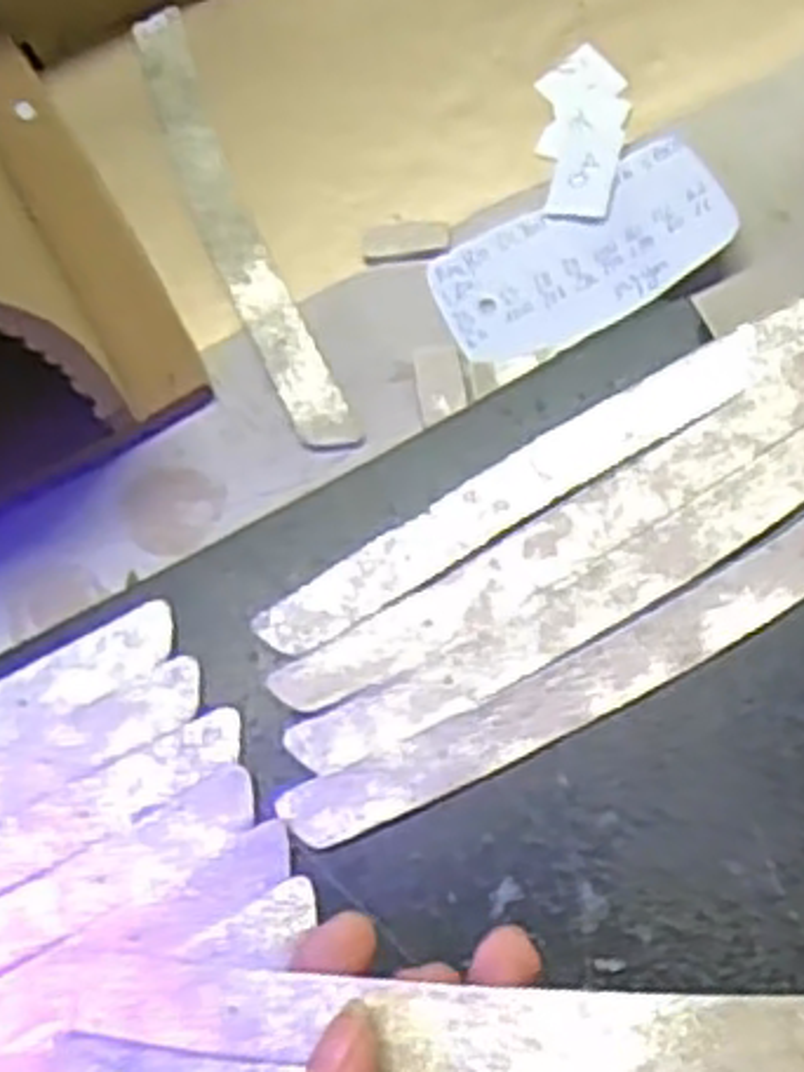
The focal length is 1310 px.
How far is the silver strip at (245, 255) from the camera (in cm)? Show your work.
Edge pixels: (141, 21), (330, 449)
True size ≈ 16.5 cm
Size in pixels = √((330 − 141)² + (449 − 21)²) = 468 px
Distance from the camera = focal length × true size ÷ size in pixels = 1310 × 16.5 ÷ 468 = 46.2 cm
